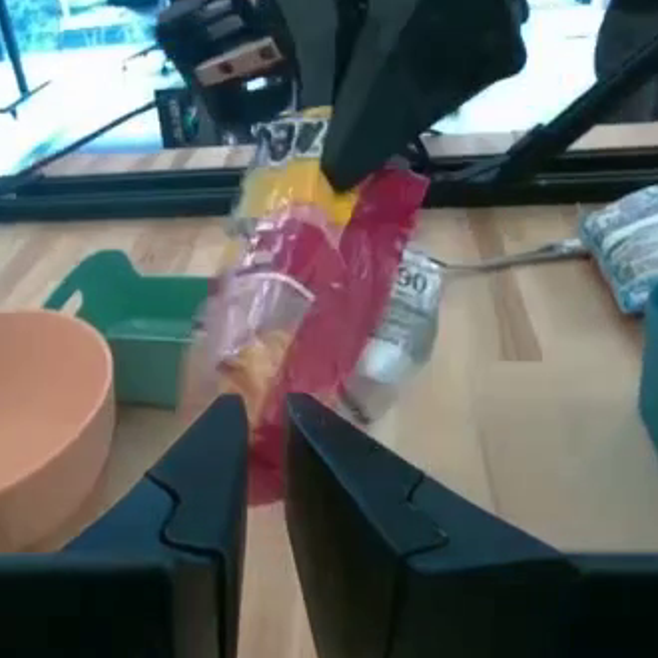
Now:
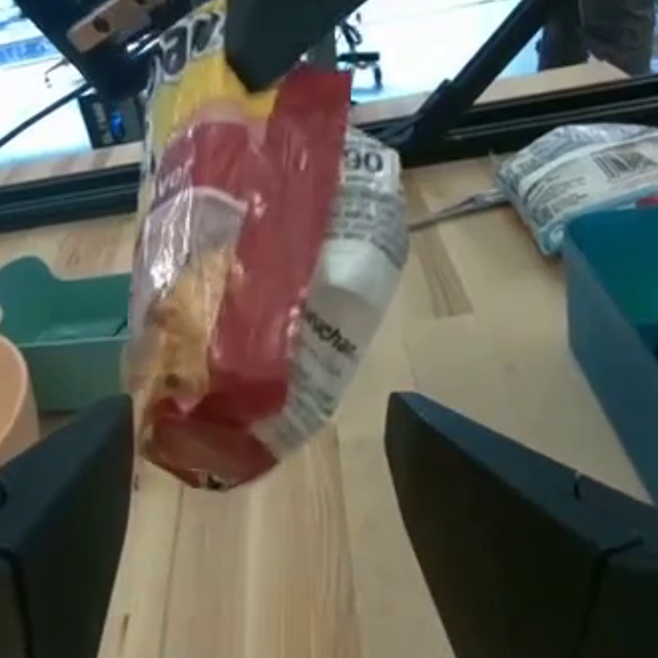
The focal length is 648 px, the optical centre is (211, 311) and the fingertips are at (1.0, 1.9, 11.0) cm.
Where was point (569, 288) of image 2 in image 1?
[646, 351]
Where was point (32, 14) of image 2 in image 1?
[168, 46]
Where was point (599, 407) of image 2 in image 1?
out of view
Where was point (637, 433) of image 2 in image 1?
out of view
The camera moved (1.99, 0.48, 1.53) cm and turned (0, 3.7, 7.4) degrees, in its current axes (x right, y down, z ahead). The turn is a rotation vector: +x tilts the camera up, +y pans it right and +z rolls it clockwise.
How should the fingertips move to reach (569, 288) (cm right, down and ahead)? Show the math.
In image 1: (646, 351)
Lens distortion: small, but there's too little parallax to triangulate reliably
Depth ≈ 31.7 cm
Right of the camera ≈ 17.7 cm
Down from the camera ≈ -1.2 cm
From the fingertips = (right, down, depth) − fingertips = (17.7, -1.2, 31.7) − (1.0, 1.9, 11.0) = (16.7, -3.1, 20.7) cm
Between the fingers? no
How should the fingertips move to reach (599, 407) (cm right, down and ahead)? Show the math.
In image 1: out of view, so can't triangulate
Depth ≈ 30.4 cm
Right of the camera ≈ 18.4 cm
Down from the camera ≈ 4.6 cm
From the fingertips = (right, down, depth) − fingertips = (18.4, 4.6, 30.4) − (1.0, 1.9, 11.0) = (17.4, 2.7, 19.4) cm
Between the fingers? no
